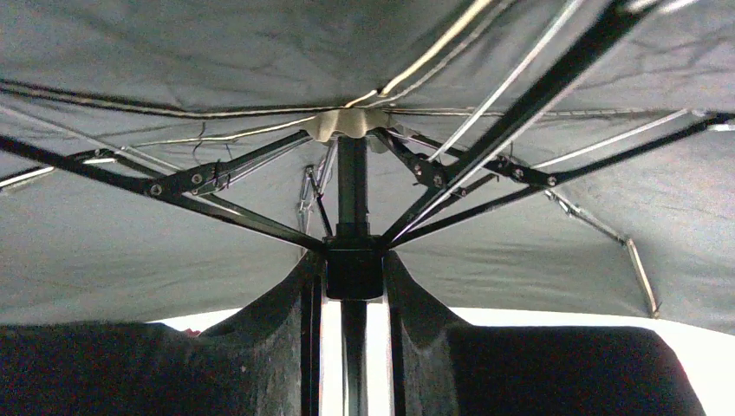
Prompt: Report the depth value at the spot at pixel (146, 345). A rough figure will do.
Response: 32 millimeters.

Prompt: For this image, determine the depth of the spot at pixel (194, 354). A rough figure will do.
Response: 33 millimeters.

Prompt: distance camera the spot at pixel (500, 390)
A rough figure will do.
Response: 30 millimeters.

